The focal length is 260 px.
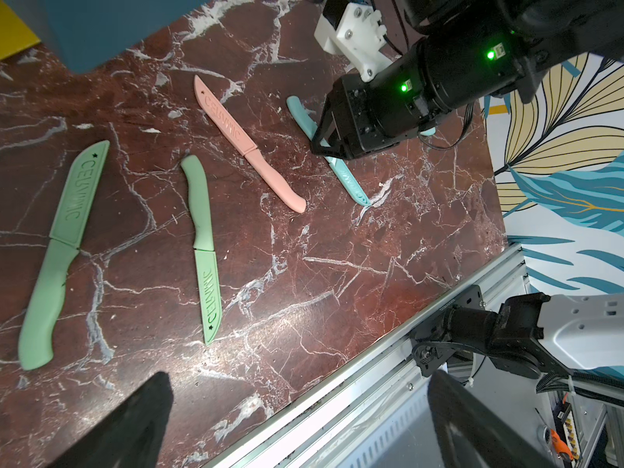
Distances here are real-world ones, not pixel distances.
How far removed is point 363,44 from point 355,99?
59 mm

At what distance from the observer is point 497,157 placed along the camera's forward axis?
627mm

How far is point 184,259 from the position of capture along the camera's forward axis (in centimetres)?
24.6

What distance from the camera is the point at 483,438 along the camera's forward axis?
70 millimetres

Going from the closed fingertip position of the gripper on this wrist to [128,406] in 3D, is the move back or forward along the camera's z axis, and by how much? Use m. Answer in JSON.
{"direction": "back", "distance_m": 0.023}

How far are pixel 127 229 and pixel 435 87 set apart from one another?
0.27 m

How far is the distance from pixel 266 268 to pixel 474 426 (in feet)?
0.78

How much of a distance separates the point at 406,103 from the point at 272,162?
0.498ft

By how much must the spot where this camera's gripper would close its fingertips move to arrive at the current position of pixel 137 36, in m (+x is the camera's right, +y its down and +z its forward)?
(-0.069, -0.128, 0.011)

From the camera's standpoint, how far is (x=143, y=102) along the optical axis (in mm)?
235

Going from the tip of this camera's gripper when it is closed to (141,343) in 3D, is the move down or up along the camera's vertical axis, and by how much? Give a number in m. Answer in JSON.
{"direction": "down", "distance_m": 0.040}

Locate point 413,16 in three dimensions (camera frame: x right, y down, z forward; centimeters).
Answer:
(6.9, -14.0, 18.3)

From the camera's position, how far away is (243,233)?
280 millimetres

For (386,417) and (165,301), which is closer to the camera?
(165,301)

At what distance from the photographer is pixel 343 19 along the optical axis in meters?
0.24

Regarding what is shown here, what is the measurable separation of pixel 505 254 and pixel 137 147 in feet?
2.28

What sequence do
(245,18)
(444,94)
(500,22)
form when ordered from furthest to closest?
(245,18) > (444,94) > (500,22)

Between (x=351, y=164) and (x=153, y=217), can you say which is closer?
(x=153, y=217)

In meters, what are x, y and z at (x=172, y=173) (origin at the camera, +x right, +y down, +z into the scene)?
(-0.134, -0.054, 0.245)

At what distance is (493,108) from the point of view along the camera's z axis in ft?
1.99

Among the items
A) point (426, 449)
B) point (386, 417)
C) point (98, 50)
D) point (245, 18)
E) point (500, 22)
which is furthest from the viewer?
point (426, 449)

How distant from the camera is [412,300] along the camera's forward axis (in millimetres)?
422

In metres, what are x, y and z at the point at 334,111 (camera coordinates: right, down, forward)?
(0.022, -0.111, 0.254)

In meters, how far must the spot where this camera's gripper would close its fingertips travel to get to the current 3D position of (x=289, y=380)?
0.23

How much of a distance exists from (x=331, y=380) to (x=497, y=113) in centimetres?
63.5

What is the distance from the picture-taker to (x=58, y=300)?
0.620ft
